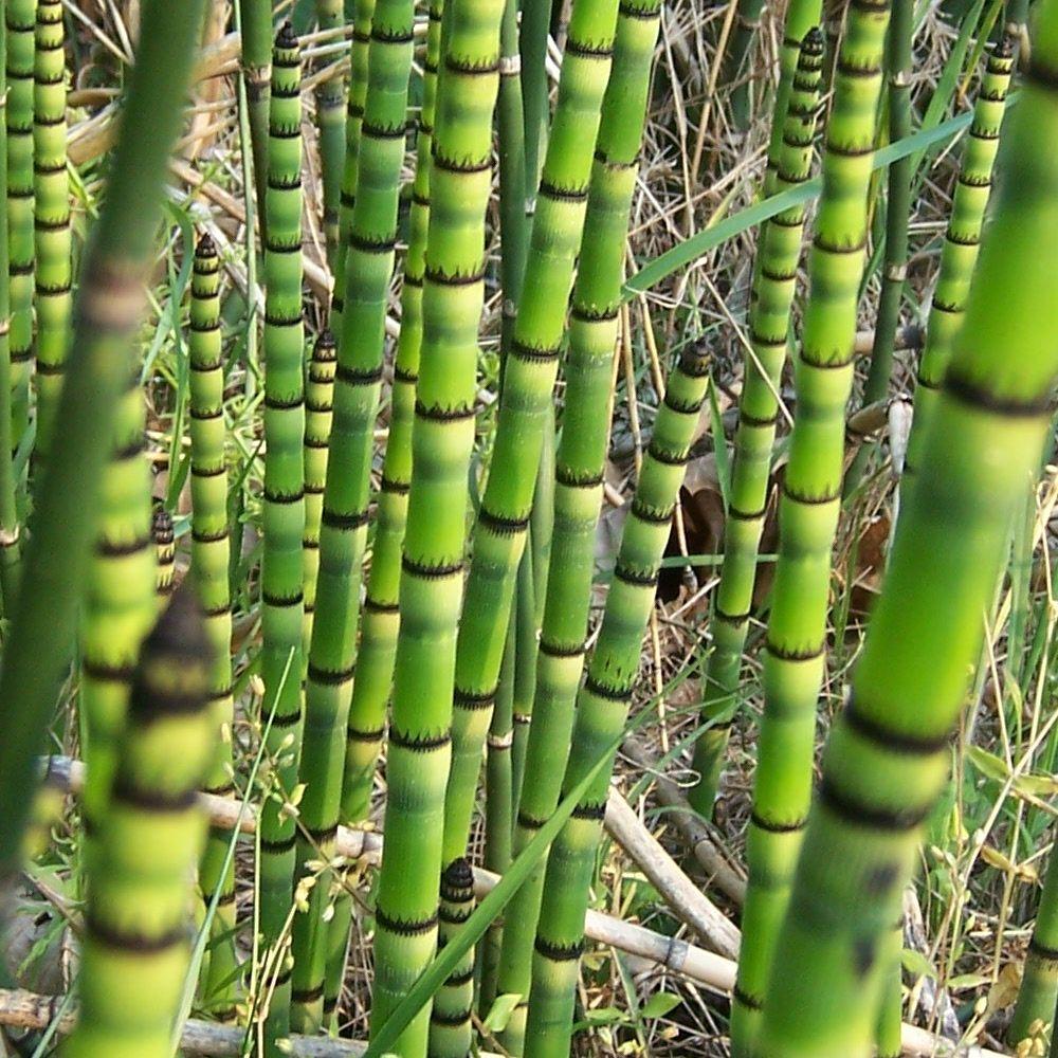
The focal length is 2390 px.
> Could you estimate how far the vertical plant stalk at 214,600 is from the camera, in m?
It's 0.770m away.
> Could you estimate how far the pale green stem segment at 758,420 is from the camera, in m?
It's 0.852m away.
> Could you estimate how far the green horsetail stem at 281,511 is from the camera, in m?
It's 0.764m away.
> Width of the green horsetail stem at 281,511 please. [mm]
Best guess: 12mm.
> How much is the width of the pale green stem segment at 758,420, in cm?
Probably around 1.1cm.
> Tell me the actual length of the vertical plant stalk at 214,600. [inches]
around 10.0in
